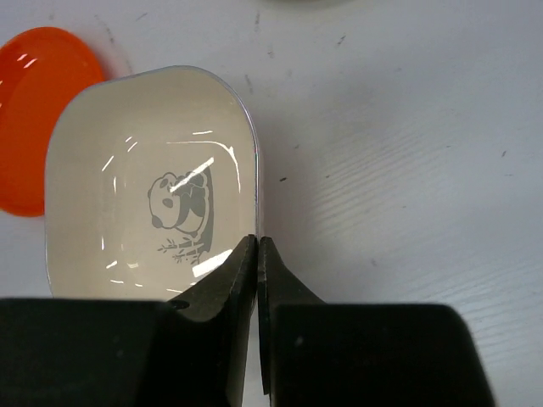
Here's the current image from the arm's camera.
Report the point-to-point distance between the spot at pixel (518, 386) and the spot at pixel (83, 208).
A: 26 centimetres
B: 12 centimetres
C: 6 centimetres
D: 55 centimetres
A: 26 centimetres
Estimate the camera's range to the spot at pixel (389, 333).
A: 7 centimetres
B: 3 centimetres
B: 3 centimetres
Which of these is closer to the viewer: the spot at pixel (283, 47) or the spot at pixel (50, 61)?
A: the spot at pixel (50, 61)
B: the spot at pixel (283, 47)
B: the spot at pixel (283, 47)
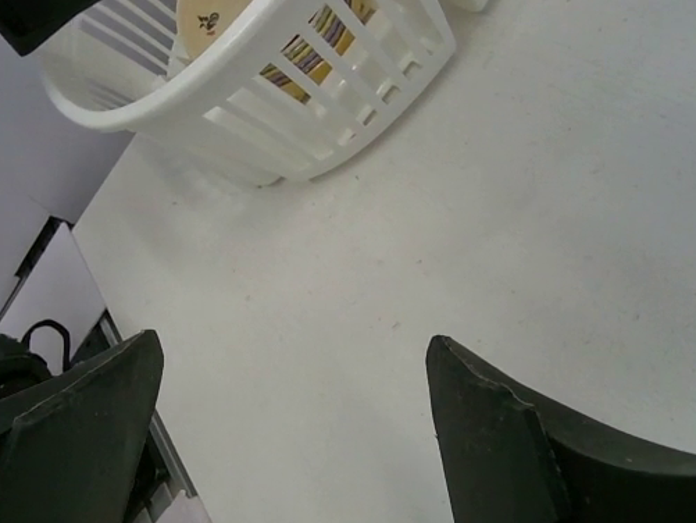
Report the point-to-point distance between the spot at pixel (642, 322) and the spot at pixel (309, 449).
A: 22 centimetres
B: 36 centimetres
A: 22 centimetres
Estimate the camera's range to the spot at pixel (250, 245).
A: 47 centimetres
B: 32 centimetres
A: 47 centimetres
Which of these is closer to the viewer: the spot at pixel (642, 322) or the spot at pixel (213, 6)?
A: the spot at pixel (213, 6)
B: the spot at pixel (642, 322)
B: the spot at pixel (642, 322)
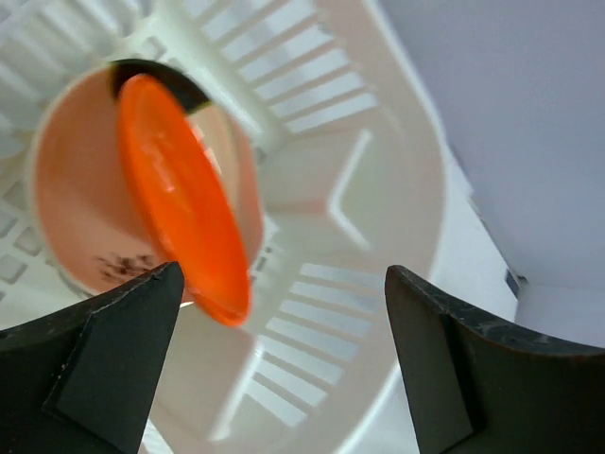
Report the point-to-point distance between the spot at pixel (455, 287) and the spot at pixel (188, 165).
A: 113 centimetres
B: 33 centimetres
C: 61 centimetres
C: 61 centimetres
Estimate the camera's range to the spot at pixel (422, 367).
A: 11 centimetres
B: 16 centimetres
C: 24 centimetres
A: 11 centimetres
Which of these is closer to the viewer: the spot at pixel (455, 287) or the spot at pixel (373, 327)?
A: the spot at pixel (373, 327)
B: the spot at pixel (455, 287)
A: the spot at pixel (373, 327)
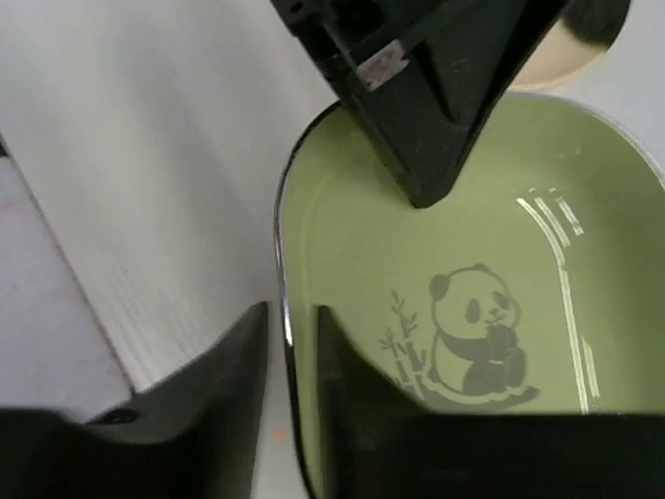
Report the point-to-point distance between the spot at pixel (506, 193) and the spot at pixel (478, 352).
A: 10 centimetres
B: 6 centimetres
B: 6 centimetres
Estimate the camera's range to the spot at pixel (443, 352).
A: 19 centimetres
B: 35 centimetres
A: 19 centimetres
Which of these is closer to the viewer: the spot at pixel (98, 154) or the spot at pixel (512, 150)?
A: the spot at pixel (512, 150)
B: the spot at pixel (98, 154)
A: the spot at pixel (512, 150)
